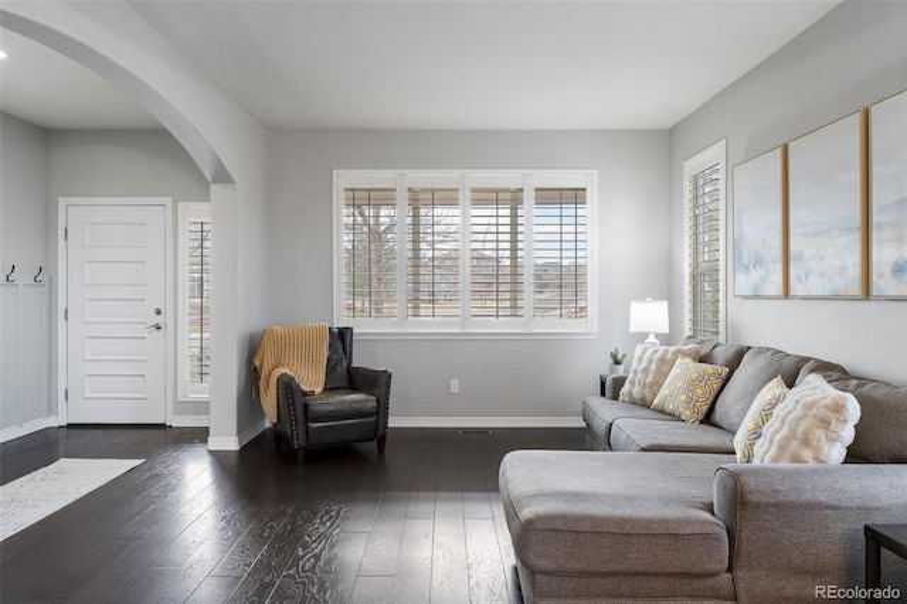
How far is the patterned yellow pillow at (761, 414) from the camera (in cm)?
256.4
